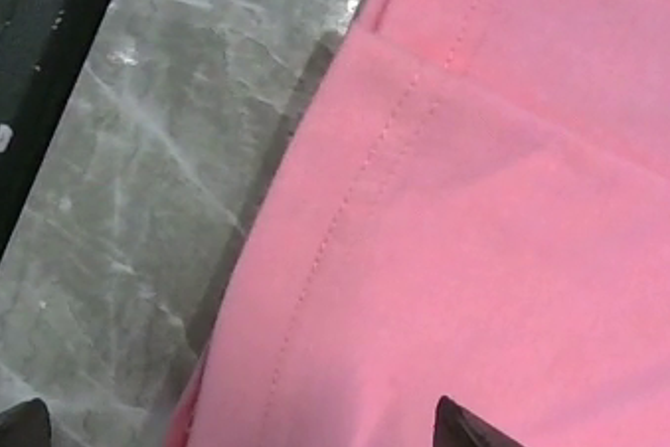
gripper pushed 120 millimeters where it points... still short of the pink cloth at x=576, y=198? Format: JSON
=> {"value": false}
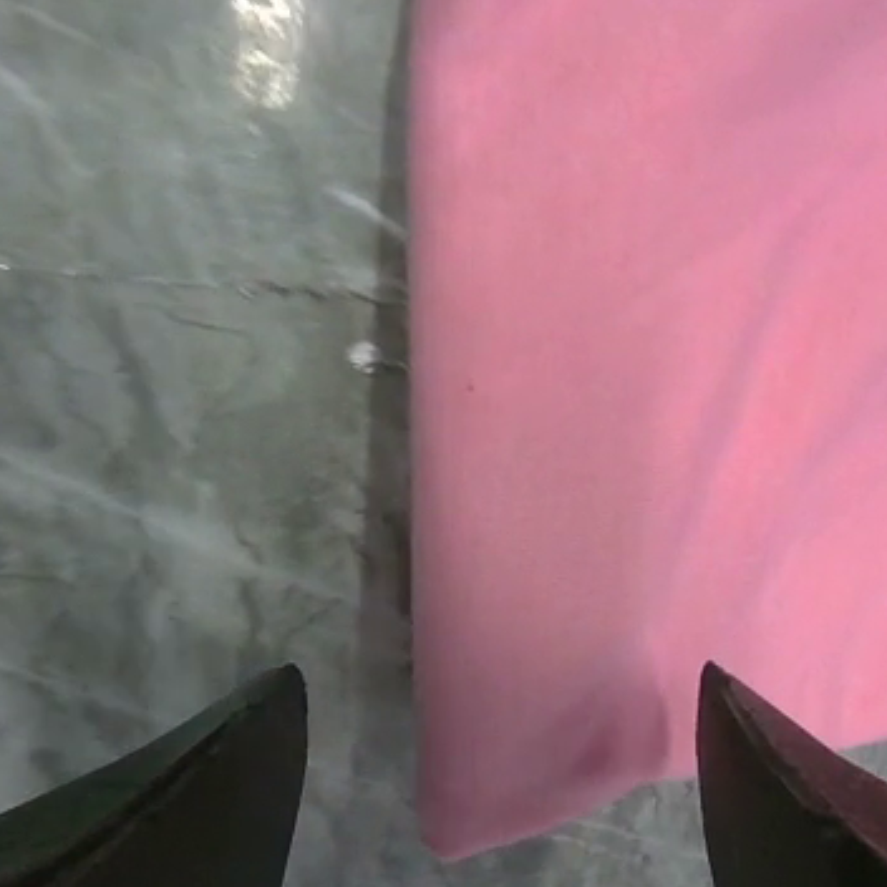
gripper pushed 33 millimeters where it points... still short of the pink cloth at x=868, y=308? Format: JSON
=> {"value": true}
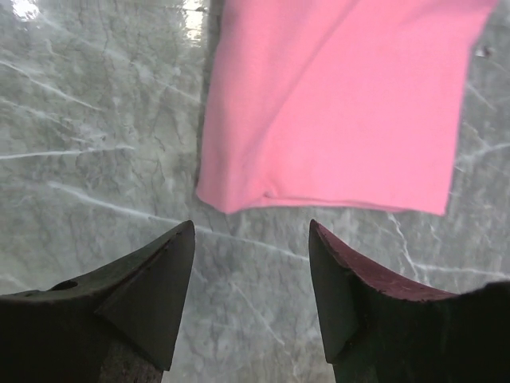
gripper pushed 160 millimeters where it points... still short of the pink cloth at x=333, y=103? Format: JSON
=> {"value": false}
